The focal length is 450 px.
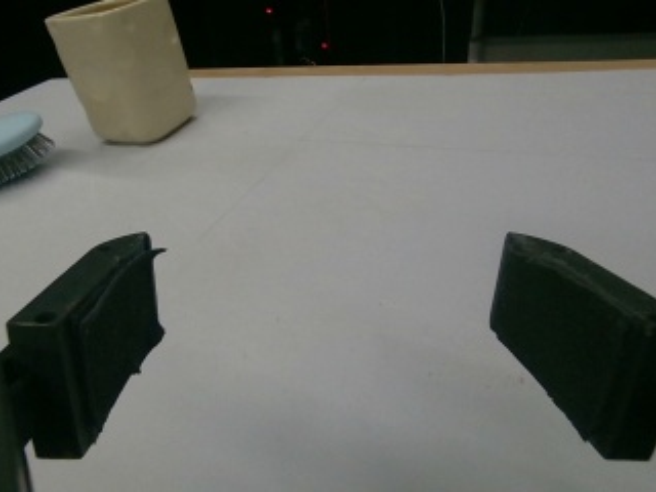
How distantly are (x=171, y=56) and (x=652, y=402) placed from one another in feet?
1.279

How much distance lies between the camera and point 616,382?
0.248ft

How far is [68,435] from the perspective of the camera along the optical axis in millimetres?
64

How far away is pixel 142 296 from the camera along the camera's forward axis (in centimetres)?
8.4

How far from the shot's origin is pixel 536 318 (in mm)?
92

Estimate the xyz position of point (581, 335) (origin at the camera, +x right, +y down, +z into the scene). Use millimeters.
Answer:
(44, 16, 82)

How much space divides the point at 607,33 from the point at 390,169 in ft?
4.734

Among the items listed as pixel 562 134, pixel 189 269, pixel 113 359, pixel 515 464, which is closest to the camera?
pixel 113 359

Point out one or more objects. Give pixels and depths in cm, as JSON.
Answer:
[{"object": "cup", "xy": [124, 66], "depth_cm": 33.5}]

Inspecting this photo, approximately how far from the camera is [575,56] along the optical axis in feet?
4.729

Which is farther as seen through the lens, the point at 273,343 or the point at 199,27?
the point at 199,27

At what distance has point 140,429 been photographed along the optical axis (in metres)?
0.160

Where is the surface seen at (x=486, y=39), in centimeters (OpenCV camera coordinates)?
(52.2, -68.3, 152.0)

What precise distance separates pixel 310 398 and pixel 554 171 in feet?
0.656

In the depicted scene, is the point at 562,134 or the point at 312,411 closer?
the point at 312,411

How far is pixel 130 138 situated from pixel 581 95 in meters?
0.363

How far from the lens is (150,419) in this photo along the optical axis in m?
0.163

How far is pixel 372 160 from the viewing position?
12.04 inches
